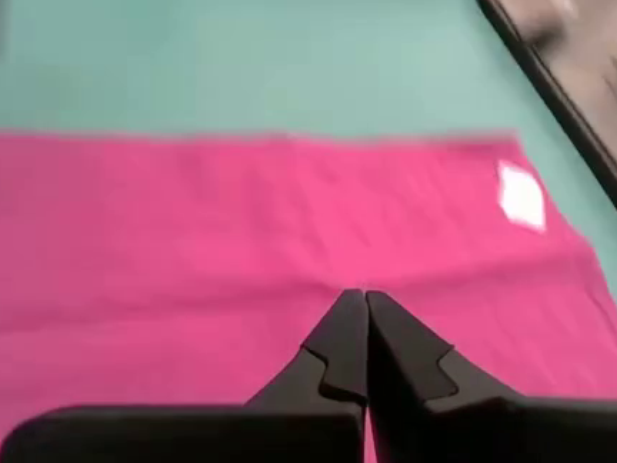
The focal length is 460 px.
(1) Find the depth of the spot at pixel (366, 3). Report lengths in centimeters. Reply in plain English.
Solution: The distance between the lens and the spot at pixel (366, 3) is 53.4cm.
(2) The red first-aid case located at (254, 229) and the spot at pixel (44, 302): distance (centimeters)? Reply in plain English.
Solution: The camera can't see the red first-aid case from here.
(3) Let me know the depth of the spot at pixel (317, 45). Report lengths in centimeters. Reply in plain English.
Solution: In camera coordinates, the spot at pixel (317, 45) has a depth of 45.6cm.
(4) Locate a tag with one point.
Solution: (520, 199)
